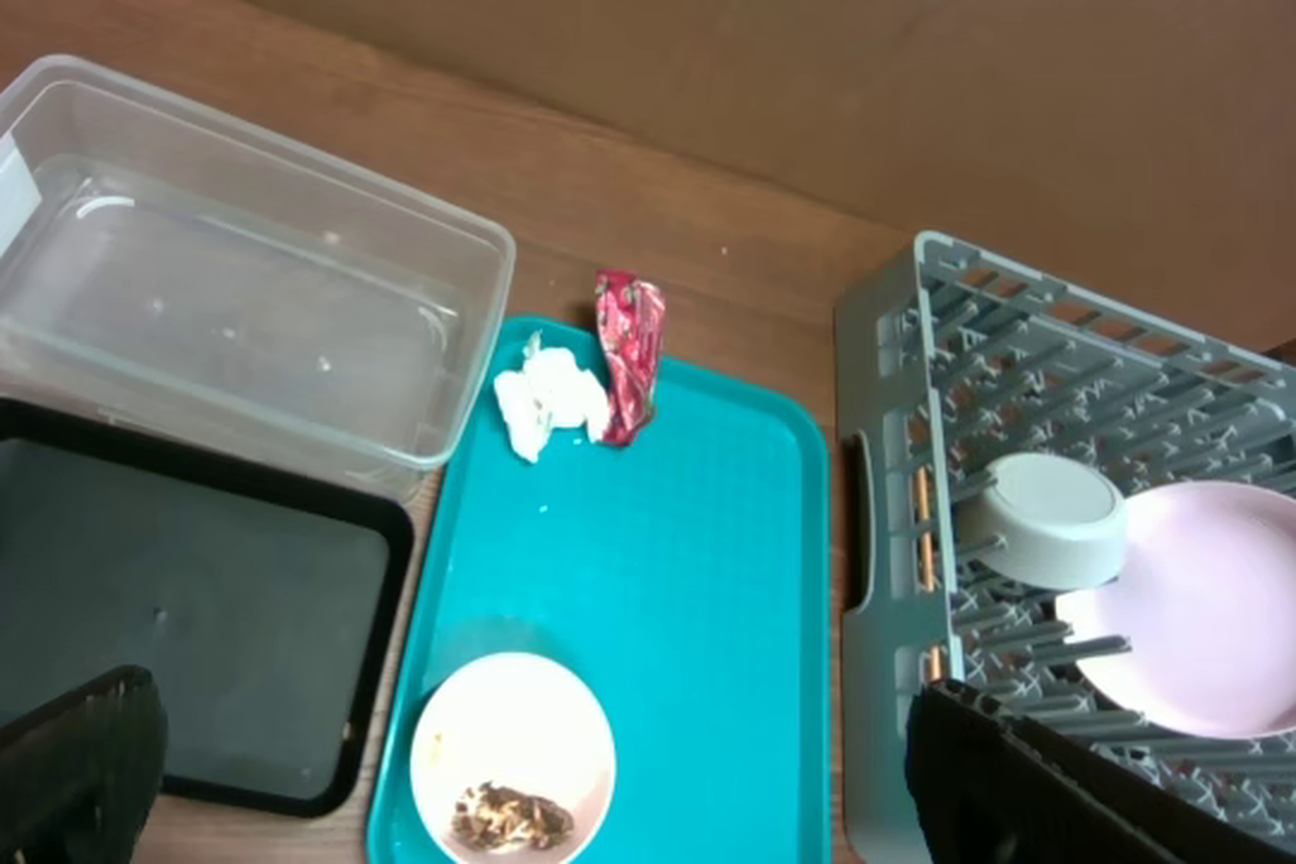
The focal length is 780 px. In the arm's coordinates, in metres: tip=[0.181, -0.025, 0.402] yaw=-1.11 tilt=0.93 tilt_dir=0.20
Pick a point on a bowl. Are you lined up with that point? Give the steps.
Bowl: at (514, 730)
Where the gripper would land if lowered straight down: (304, 771)
Gap right in the image ≈ 0.121 m
Gap up in the image ≈ 0.026 m
Image right, in the arm's axes = (cos(yaw), sin(yaw)) = (cos(-1.11), sin(-1.11)) = (0.445, -0.896)
Image up, in the arm's axes = (-sin(yaw), cos(yaw)) = (0.896, 0.445)
Move = gap right * image right + gap up * image up = 0.121 * (0.445, -0.896) + 0.026 * (0.896, 0.445) = (0.077, -0.097) m
Target = tip + move = (0.181, -0.025) + (0.077, -0.097) = (0.258, -0.122) m
Distance to move = sqrt(0.077^2 + (-0.097)^2) = 0.124 m
Lined up (within 0.02 m)? 0.124 >= 0.02, so no
